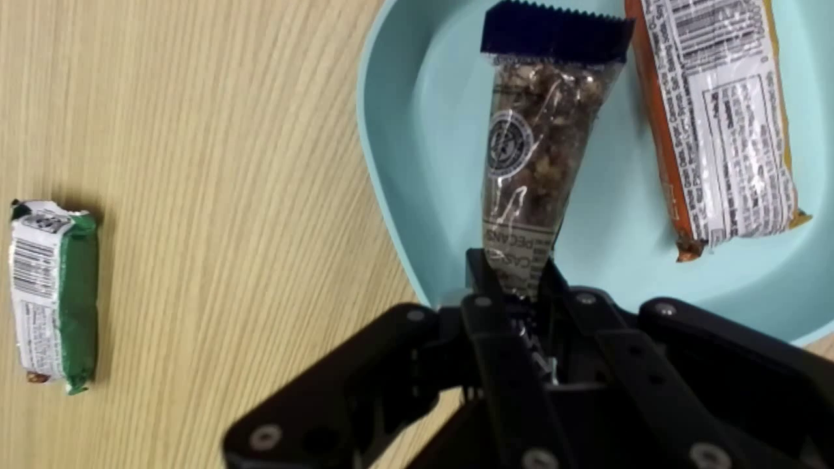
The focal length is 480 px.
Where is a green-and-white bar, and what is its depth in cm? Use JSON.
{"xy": [53, 294], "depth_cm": 27.0}
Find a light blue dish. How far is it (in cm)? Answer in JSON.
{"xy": [449, 131], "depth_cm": 21.7}
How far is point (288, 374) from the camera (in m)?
0.28
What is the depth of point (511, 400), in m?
0.08
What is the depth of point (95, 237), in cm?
28.2
